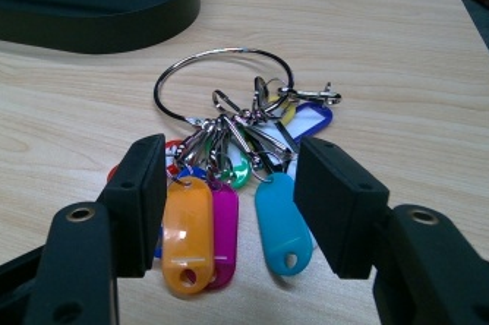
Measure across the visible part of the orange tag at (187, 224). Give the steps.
Real size ≈ 4.7 cm
Opposite edges: (187, 177), (187, 293)
Apparent size = 293 - 177 = 116 px
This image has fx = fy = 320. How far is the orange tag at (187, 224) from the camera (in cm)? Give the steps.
Depth = focal length * real size / apparent size = 320 * 4.7 / 116 = 13.0 cm
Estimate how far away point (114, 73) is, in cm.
22.6
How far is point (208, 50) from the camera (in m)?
0.244
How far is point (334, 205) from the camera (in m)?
0.080
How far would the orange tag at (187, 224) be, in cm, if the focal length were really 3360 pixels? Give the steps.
Depth = focal length * real size / apparent size = 3360 * 4.7 / 116 = 136.1 cm
